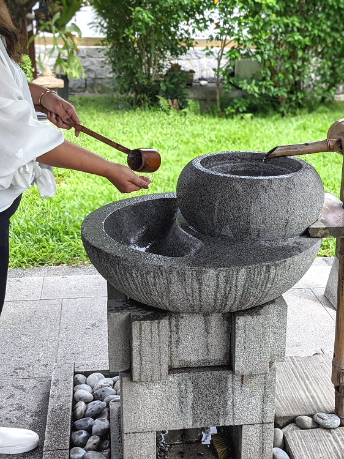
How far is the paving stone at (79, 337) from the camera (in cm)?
276.8
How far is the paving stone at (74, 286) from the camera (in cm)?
323.6
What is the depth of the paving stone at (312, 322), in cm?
286.3
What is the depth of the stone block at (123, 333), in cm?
165.2
